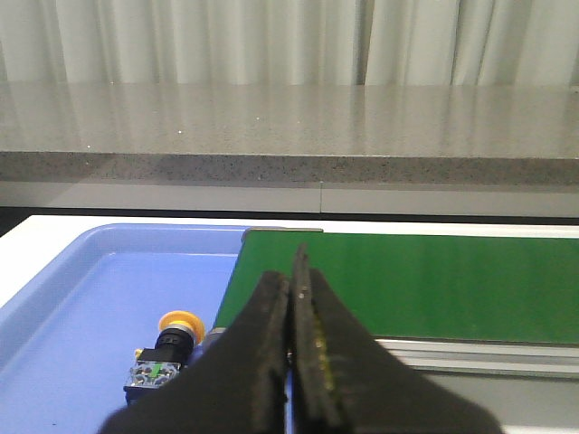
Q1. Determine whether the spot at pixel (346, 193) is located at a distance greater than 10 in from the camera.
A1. Yes

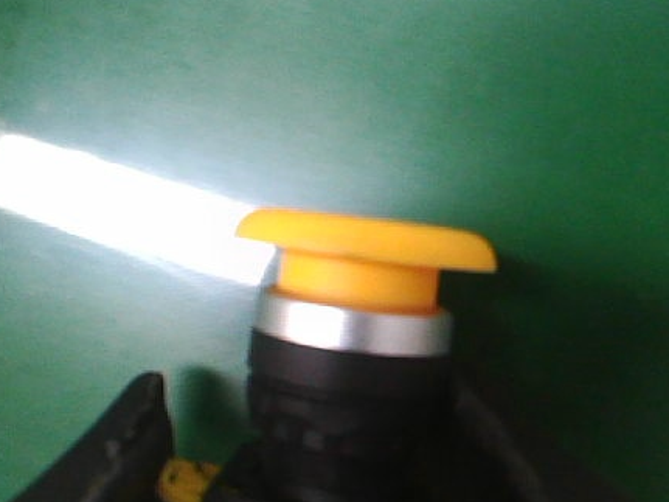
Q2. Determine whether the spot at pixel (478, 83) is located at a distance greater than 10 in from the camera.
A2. No

